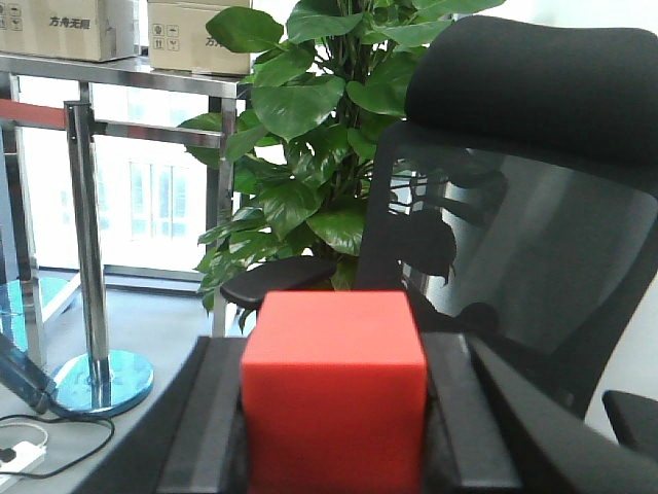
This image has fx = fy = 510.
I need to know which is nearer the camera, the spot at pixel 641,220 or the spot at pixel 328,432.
spot at pixel 328,432
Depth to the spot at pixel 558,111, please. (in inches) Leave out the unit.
30.8
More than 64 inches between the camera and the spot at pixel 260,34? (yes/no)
no
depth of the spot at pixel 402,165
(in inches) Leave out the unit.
35.3
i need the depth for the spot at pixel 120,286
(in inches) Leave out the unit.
86.9
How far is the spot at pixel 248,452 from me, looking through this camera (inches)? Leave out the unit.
3.5
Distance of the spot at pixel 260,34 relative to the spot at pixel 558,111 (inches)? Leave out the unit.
29.7
